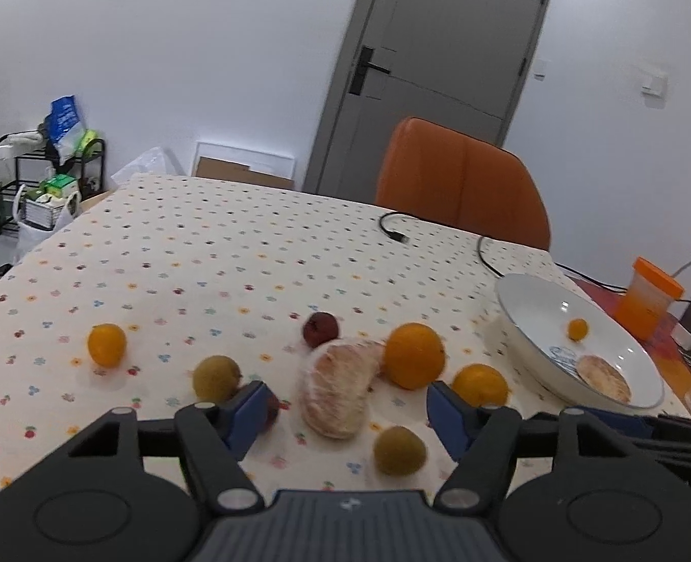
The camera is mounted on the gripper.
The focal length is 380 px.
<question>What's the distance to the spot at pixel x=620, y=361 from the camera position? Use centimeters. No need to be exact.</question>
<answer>It's 33 centimeters away.</answer>
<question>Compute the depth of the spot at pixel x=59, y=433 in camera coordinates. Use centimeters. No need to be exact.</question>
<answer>14 centimeters or so.</answer>
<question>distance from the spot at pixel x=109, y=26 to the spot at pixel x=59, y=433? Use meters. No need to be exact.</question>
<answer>~1.92 meters</answer>
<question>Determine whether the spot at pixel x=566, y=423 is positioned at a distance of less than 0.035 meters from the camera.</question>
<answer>no</answer>
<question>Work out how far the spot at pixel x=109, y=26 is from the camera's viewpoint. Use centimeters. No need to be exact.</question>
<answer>Estimated at 121 centimeters.</answer>
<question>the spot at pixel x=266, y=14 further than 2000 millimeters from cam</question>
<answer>no</answer>
